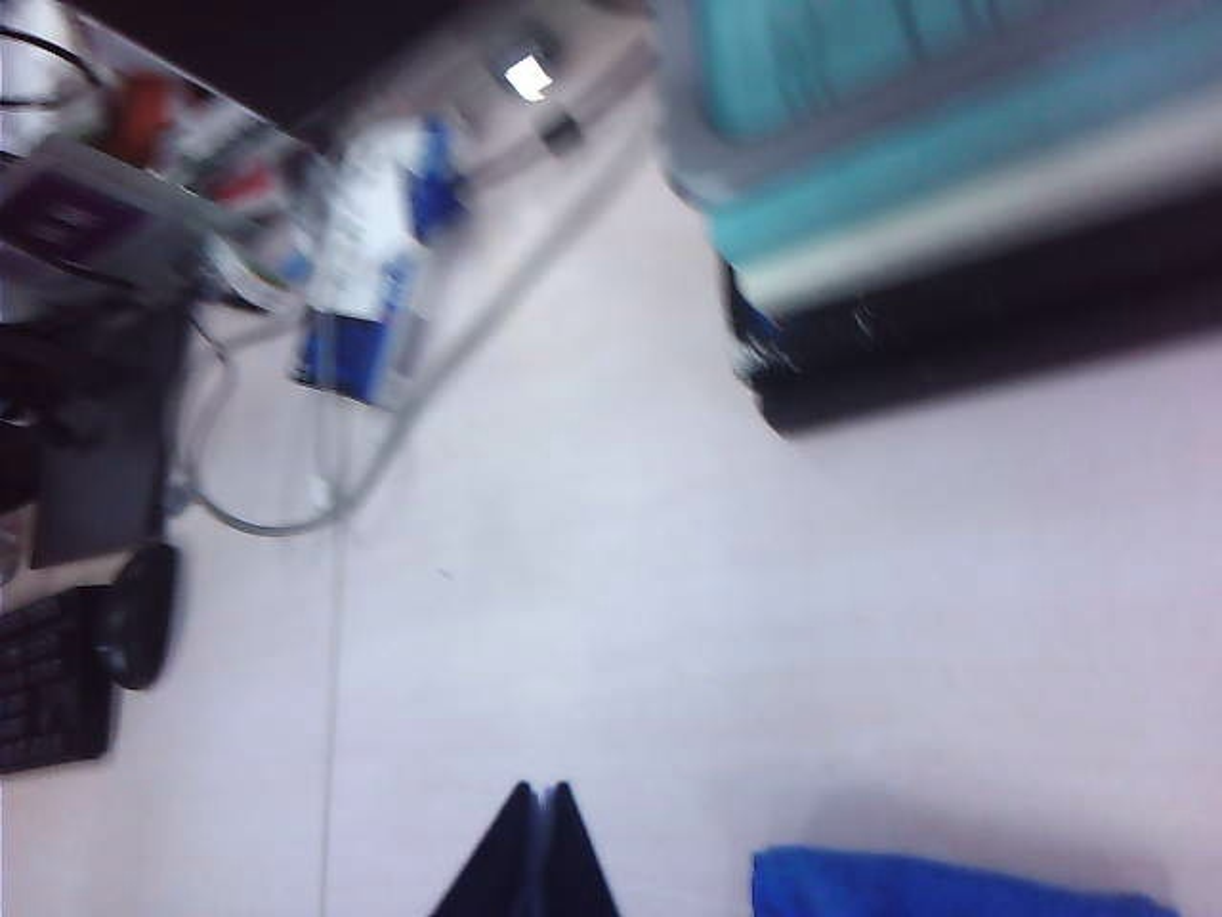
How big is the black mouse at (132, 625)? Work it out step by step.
Physical span ≈ 10.4 cm
Endpoints: (123, 685), (145, 548)
Apparent span = √((145 − 123)² + (685 − 548)²) = 139 px
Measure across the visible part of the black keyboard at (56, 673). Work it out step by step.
Physical span ≈ 13.3 cm
Endpoints: (56, 597), (56, 763)
Apparent span = 763 − 597 = 166 px
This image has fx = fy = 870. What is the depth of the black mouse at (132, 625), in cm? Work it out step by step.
Depth = focal length × physical span / apparent span = 870 × 10.4 / 139 = 65.1 cm
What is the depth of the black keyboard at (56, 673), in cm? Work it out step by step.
Depth = focal length × physical span / apparent span = 870 × 13.3 / 166 = 69.7 cm
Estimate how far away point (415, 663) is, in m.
0.516
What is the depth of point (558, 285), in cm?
51.1
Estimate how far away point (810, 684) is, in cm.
37.2
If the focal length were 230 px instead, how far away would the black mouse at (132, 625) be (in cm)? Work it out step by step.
Depth = focal length × physical span / apparent span = 230 × 10.4 / 139 = 17.2 cm
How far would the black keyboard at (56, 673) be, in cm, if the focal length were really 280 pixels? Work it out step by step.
Depth = focal length × physical span / apparent span = 280 × 13.3 / 166 = 22.4 cm
